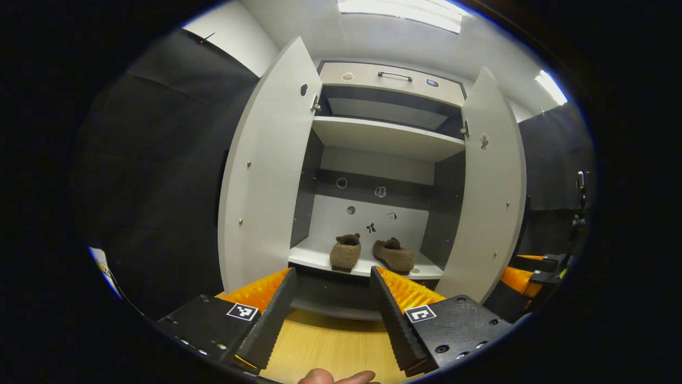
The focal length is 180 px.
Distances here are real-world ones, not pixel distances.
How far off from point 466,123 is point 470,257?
16.63 inches

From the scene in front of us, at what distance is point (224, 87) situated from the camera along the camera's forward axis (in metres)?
0.579

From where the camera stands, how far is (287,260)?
0.443 m

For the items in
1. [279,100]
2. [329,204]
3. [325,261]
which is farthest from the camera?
[329,204]

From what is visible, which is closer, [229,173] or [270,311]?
[270,311]

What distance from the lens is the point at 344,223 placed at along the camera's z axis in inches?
27.51

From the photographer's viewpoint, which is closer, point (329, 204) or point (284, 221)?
point (284, 221)

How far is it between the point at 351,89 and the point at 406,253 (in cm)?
57.8

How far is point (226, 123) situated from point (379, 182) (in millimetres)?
846

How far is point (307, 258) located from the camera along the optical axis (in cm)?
46.0

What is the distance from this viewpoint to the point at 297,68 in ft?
0.888

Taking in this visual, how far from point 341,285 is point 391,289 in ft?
2.194

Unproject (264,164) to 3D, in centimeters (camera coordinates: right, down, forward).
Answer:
(-13.1, -5.3, 27.2)

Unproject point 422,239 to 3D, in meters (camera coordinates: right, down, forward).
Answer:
(0.358, 0.235, 0.670)

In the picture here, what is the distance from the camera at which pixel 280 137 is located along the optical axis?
306 millimetres

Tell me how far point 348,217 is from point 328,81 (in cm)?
58.5

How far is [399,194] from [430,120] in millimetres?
376

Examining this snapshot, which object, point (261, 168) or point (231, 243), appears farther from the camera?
point (261, 168)

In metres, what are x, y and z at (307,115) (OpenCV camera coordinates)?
(-0.088, -0.232, 0.413)

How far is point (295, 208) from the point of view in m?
0.499

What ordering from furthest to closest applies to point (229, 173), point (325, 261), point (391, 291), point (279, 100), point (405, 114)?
point (405, 114) → point (325, 261) → point (279, 100) → point (229, 173) → point (391, 291)

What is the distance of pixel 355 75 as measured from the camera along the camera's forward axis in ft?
1.439

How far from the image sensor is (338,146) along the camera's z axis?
0.710 meters
